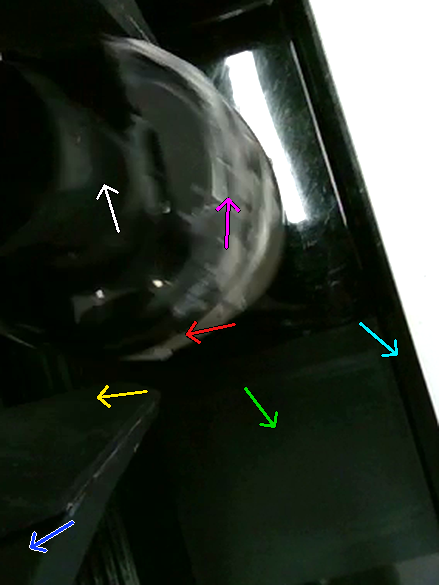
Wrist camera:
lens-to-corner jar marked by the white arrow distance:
8 centimetres
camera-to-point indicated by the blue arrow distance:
8 centimetres
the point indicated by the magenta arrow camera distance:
10 centimetres
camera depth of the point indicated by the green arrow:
21 centimetres
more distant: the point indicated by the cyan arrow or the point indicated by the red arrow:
The point indicated by the cyan arrow
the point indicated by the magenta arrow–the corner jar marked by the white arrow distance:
2 centimetres
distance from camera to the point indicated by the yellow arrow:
14 centimetres
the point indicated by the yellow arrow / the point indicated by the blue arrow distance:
7 centimetres
